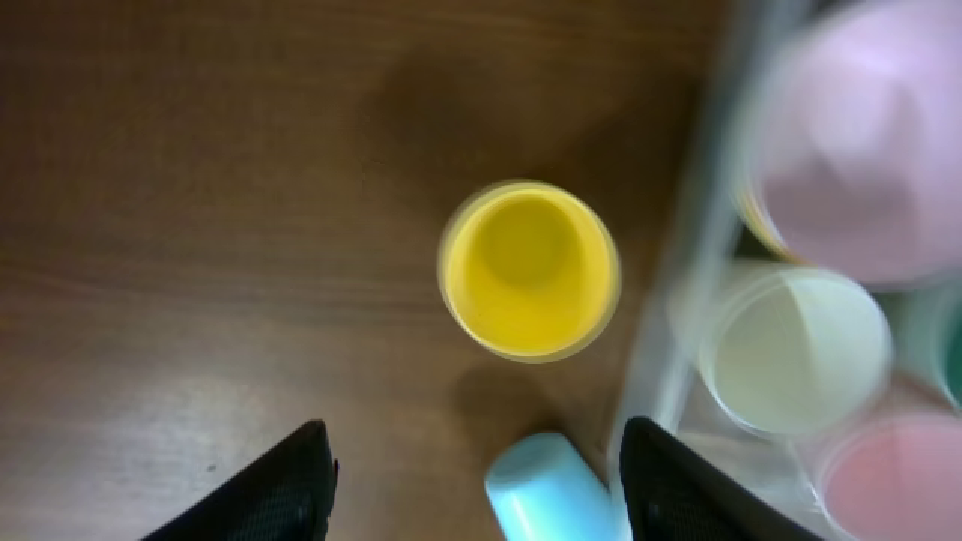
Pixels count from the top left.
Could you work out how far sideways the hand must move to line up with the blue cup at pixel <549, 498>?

Should be 1.5 inches right.

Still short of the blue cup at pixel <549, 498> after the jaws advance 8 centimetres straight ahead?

Yes

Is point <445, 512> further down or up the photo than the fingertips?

Point <445, 512> is further down in the photo.

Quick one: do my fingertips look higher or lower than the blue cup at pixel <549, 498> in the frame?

In the frame, the fingertips appear higher than the blue cup at pixel <549, 498>.

